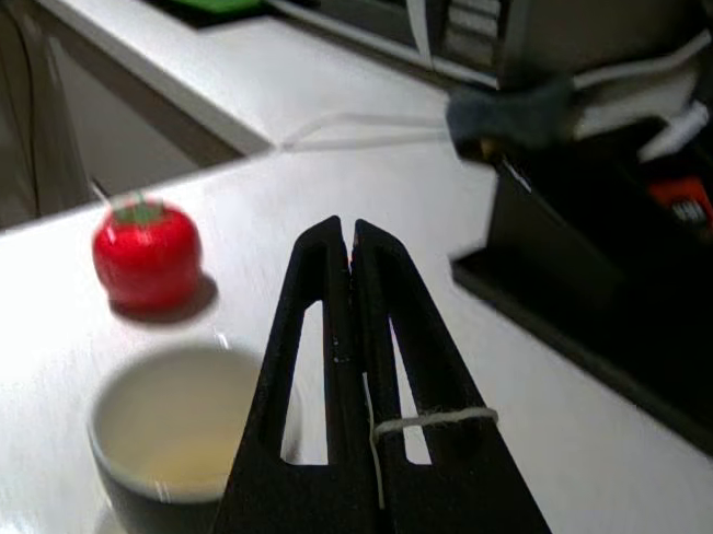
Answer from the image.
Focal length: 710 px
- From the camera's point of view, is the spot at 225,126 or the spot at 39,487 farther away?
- the spot at 225,126
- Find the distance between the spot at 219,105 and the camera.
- 79.6 centimeters
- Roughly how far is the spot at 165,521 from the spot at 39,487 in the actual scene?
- 14.1 centimeters
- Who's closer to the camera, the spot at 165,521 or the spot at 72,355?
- the spot at 165,521
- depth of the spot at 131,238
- 46.7 centimeters
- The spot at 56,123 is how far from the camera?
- 149.6 centimeters
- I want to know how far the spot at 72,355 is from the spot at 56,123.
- 119.4 centimeters
